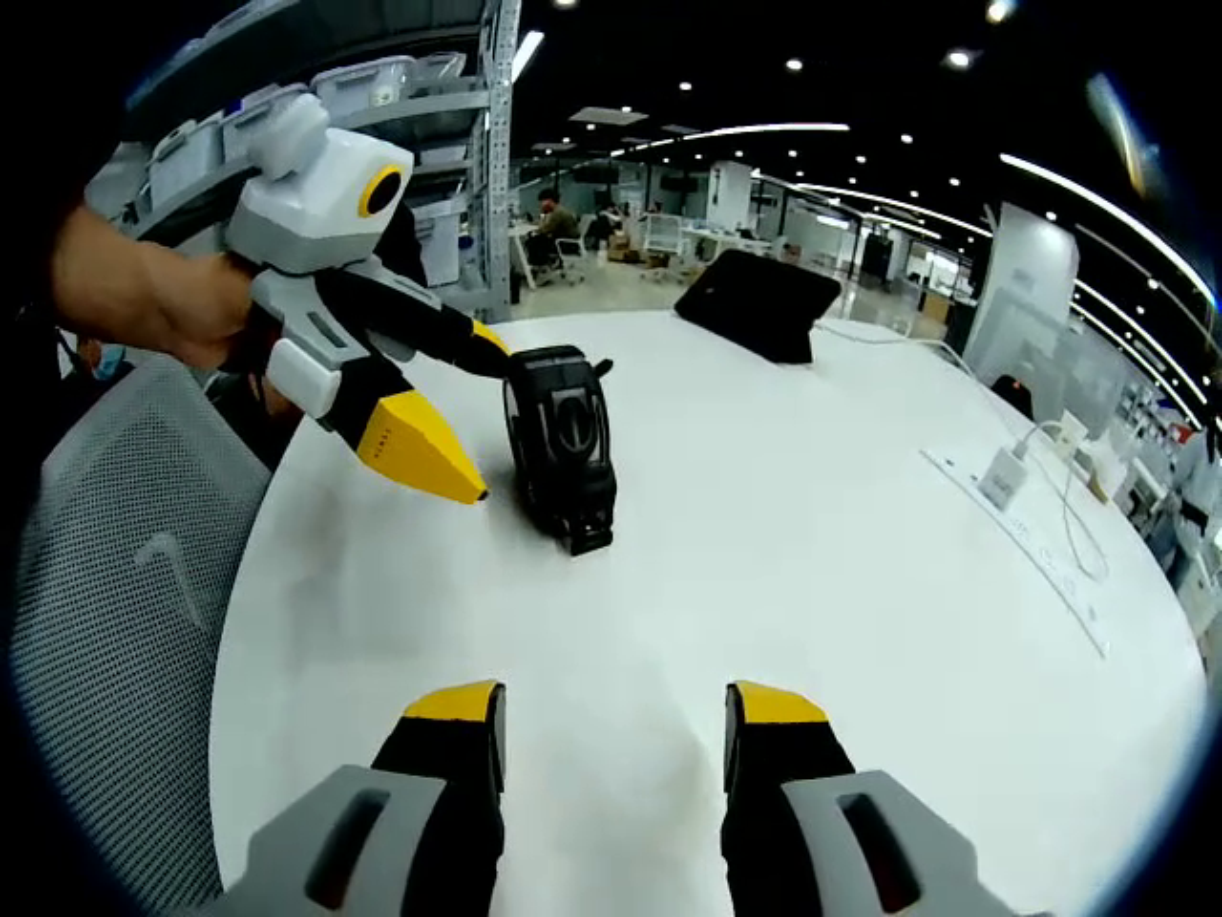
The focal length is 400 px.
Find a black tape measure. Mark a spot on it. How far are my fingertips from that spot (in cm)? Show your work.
Where the fingertips would meet: pixel (629, 672), depth ~ 12.5 cm
Black tape measure: pixel (558, 425), depth ~ 19.2 cm
Forward = object depth - fingertip depth = 19.2 - 12.5 = 6.7 cm
Right of the fingertips ~ -3.2 cm
Down from the fingertips ~ -9.2 cm
Total distance = sqrt(forward**2 + right**2 + down**2) = sqrt(6.7**2 + (-3.2)**2 + (-9.2)**2) = 11.8 cm
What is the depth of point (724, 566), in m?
0.21
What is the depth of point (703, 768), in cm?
12.7
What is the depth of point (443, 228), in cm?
86.8
